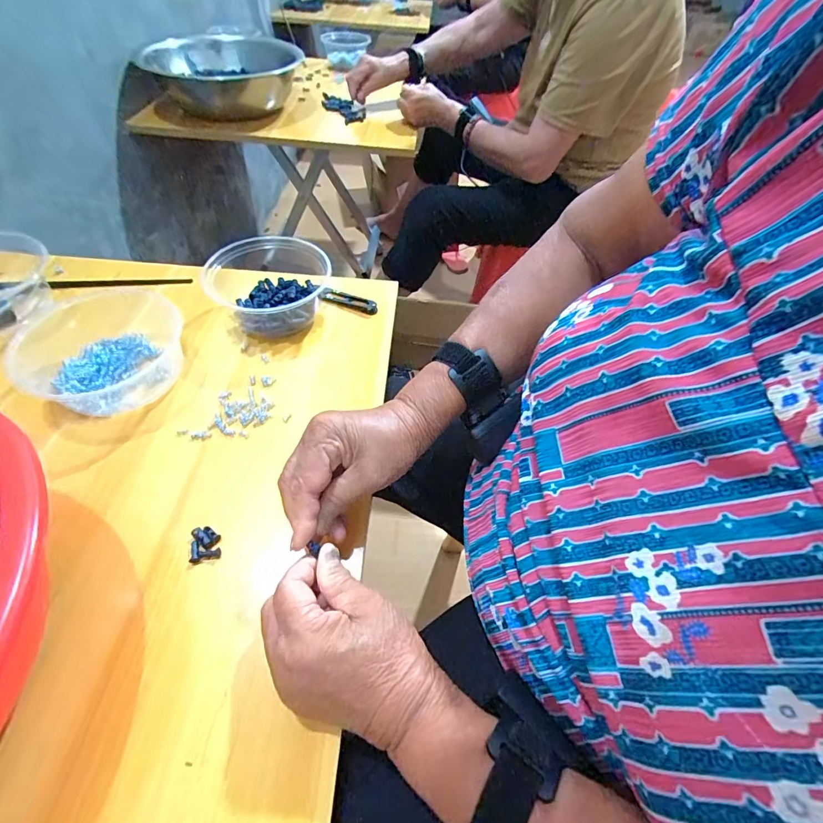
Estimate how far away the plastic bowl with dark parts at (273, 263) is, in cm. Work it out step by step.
Opposite edges: (200, 277), (331, 277)
Actual size parallel to the image plane ≈ 15.3 cm
Size in the image = 331 − 200 = 131 px
Focal length ≈ 410 px
Depth = focal length × actual size / size in the image = 410 × 15.3 / 131 = 47.9 cm
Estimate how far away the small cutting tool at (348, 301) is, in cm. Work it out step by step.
Opposite edges: (320, 292), (377, 310)
Actual size parallel to the image plane ≈ 7.5 cm
Size in the image = √((377 − 320)² + (310 − 292)²) = 60 px
Depth = focal length × actual size / size in the image = 410 × 7.5 / 60 = 51.2 cm
